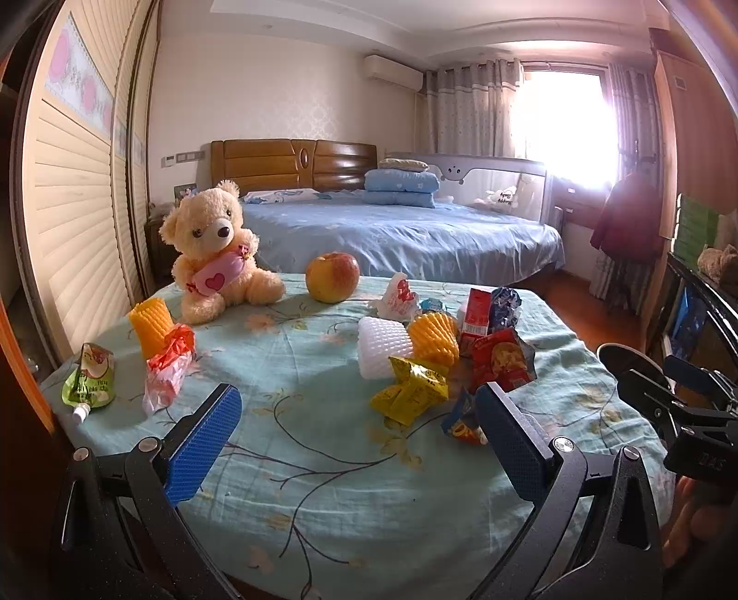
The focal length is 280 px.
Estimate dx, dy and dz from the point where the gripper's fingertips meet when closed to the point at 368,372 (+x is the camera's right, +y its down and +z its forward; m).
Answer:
(0.014, 0.036, 0.154)

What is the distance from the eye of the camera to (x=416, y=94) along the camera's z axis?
2.902m

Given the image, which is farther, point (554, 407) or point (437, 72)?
point (437, 72)

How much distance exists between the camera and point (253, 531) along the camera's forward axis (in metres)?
0.143

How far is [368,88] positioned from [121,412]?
3483mm

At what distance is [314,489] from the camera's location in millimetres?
182

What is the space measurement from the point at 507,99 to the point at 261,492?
329.7 cm

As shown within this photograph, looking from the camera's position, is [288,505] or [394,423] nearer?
[288,505]

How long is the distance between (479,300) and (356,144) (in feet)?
9.538

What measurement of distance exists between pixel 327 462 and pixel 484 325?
24.1 cm

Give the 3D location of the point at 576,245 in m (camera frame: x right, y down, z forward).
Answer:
(2.102, -0.549, 2.054)

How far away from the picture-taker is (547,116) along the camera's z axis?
6.149 feet

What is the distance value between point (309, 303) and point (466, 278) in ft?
1.927

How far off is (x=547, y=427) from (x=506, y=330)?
4.59 inches

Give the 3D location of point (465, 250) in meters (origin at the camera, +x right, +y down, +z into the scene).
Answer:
(0.354, -0.169, 0.854)

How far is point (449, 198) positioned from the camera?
2336 millimetres

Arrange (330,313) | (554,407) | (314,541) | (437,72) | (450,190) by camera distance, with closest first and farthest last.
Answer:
(314,541) < (554,407) < (330,313) < (450,190) < (437,72)

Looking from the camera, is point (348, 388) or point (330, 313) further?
point (330, 313)

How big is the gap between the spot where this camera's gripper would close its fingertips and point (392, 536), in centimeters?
13.0

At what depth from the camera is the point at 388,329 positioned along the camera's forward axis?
31.4 cm

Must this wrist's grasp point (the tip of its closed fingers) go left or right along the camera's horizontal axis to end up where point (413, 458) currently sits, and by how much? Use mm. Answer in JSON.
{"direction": "right", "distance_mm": 50}

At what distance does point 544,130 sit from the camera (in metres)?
1.974

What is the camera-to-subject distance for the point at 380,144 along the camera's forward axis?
291.1 cm

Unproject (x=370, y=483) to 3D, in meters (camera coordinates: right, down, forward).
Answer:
(0.012, 0.140, 0.189)

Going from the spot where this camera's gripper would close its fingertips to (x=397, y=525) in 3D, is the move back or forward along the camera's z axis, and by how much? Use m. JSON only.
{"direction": "forward", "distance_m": 0.024}

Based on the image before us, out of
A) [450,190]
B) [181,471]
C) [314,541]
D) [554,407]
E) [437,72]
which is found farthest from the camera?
[437,72]

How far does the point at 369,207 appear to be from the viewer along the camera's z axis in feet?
5.573
